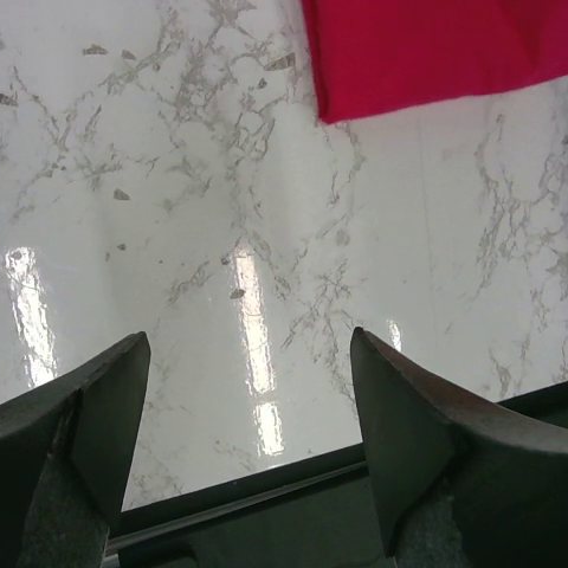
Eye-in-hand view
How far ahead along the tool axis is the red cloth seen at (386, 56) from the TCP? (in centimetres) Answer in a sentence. The red cloth seen at (386, 56) is 26.6cm ahead.
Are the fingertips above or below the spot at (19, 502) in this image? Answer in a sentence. The fingertips appear above the spot at (19, 502) in the image.
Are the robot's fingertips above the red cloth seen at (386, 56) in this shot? No.
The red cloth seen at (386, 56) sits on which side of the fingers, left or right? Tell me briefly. My answer: right.
